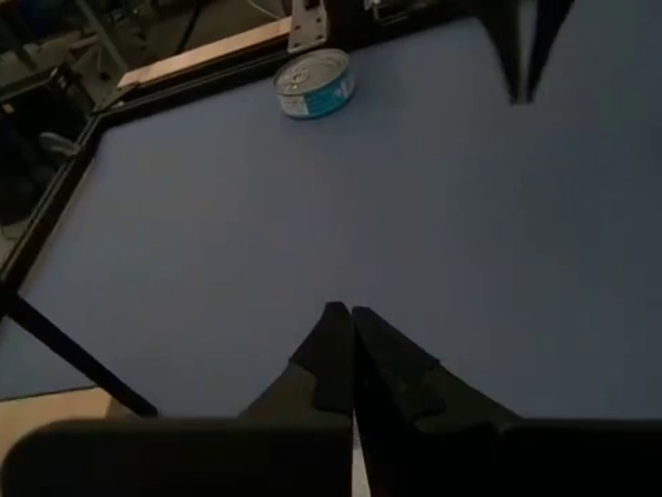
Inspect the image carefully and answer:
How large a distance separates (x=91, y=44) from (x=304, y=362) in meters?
3.88

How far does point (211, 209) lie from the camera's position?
42.2 centimetres

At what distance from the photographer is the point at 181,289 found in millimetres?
362

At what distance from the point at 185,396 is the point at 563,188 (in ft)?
0.97

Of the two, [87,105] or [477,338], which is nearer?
[477,338]

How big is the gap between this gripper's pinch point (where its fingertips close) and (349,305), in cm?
19.5

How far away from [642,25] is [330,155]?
1.010ft

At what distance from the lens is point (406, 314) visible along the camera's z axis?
287 mm

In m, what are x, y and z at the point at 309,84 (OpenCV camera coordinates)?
(-0.022, -0.167, 0.457)

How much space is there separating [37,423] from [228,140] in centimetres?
33.5

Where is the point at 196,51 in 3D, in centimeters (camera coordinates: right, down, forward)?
(-21.1, -30.9, 69.4)

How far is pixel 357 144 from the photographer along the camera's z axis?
1.382 ft

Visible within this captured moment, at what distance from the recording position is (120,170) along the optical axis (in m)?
0.53

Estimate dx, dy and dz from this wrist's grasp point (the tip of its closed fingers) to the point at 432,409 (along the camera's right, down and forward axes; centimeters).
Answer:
(0.7, 0.2, -4.8)

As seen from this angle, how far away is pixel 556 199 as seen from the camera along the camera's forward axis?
0.31m

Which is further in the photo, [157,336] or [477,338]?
[157,336]

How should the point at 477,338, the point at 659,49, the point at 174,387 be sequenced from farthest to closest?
1. the point at 659,49
2. the point at 174,387
3. the point at 477,338

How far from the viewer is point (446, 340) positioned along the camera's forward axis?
26.8cm

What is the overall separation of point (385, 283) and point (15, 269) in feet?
1.24

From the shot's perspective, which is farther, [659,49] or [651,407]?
[659,49]

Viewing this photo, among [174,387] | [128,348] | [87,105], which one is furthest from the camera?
[87,105]

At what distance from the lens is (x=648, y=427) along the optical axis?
3.7 cm

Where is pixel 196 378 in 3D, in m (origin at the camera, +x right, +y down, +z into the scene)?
(-0.092, 0.089, 0.301)

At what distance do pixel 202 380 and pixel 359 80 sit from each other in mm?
360

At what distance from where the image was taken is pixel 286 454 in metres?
0.04

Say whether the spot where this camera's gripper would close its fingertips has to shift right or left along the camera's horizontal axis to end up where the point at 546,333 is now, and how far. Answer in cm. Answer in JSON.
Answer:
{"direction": "right", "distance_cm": 11.5}

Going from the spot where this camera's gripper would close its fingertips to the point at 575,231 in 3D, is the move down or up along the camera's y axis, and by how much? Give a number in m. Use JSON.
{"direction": "up", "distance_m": 0.031}
